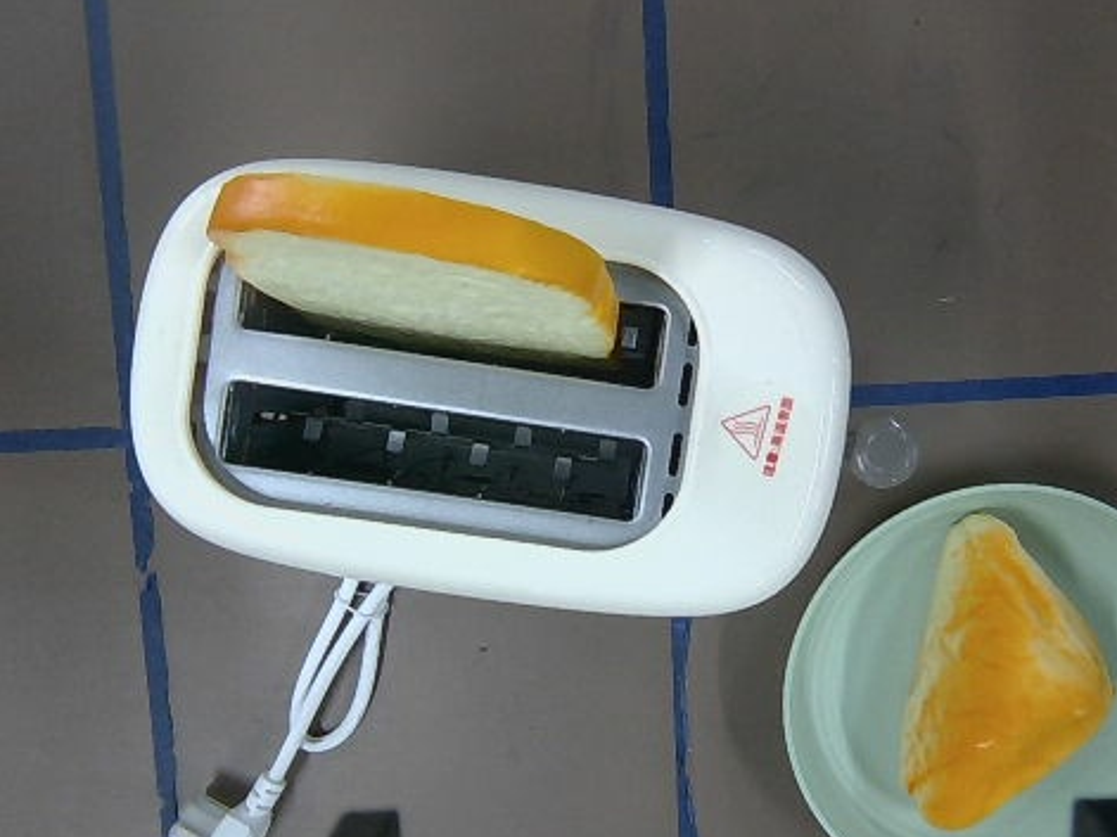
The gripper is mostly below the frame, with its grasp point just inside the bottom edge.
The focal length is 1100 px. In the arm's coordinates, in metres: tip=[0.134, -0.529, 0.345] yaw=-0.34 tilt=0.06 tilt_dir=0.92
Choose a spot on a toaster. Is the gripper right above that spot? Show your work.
Toaster: pixel (655, 477)
Spot straight below the gripper: (677, 587)
Gap right in the image ≈ -0.006 m
Gap up in the image ≈ 0.033 m
Image right, in the arm's axes = (cos(yaw), sin(yaw)) = (cos(-0.34), sin(-0.34)) = (0.943, -0.333)
Image up, in the arm's axes = (-sin(yaw), cos(yaw)) = (0.333, 0.943)
Move = gap right · image right + gap up · image up = -0.006 · (0.943, -0.333) + 0.033 · (0.333, 0.943) = (0.005, 0.033) m
Goal = tip + move = (0.134, -0.529) + (0.005, 0.033) = (0.139, -0.496) m
Length of the move = √(0.005² + 0.033²) = 0.033 m
Lined up (within 0.02 m)? 0.033 ≥ 0.02, so no
